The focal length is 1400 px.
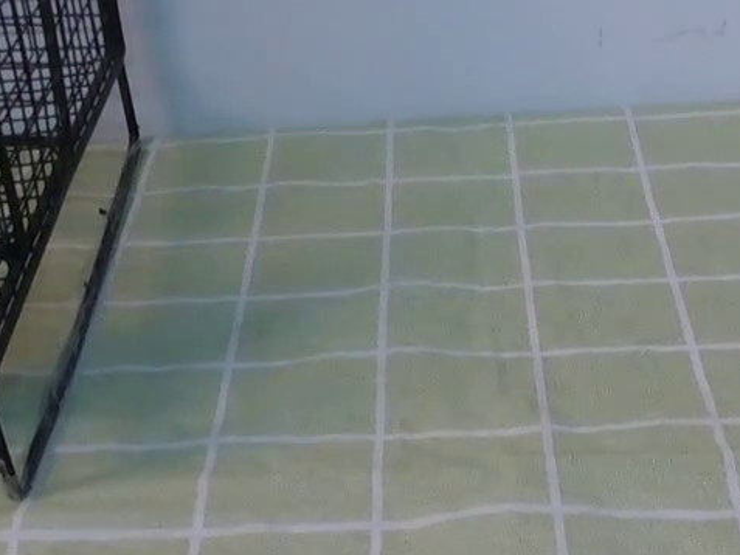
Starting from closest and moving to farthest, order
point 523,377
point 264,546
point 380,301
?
point 264,546
point 523,377
point 380,301

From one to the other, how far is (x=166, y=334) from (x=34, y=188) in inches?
2.48

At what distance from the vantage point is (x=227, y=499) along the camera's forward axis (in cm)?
38.5

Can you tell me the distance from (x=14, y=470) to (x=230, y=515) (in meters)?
0.06

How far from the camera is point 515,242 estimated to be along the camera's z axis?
1.630ft

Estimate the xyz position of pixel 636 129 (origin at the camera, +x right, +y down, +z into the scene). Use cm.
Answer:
(10.7, -5.9, 56.8)

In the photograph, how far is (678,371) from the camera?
42.4cm

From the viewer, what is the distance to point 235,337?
0.46 metres

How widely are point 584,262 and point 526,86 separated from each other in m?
0.13

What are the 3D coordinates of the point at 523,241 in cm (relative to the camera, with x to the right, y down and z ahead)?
(5.4, -1.3, 49.9)

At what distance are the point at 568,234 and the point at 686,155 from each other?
0.08 meters

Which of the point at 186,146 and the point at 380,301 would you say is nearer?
the point at 380,301

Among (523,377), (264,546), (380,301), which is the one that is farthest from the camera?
(380,301)

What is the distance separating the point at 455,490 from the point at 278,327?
0.10 meters

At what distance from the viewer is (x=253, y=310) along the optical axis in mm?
471

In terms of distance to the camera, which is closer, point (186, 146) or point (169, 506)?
point (169, 506)

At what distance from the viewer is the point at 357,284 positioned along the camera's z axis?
48.1 centimetres

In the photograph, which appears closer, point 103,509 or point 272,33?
point 103,509

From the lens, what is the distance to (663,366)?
426 millimetres

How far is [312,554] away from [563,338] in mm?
122

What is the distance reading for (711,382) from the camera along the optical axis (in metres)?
0.42

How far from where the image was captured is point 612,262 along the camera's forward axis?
482 mm

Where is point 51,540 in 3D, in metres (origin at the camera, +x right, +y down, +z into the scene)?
(-0.085, 0.071, 0.376)
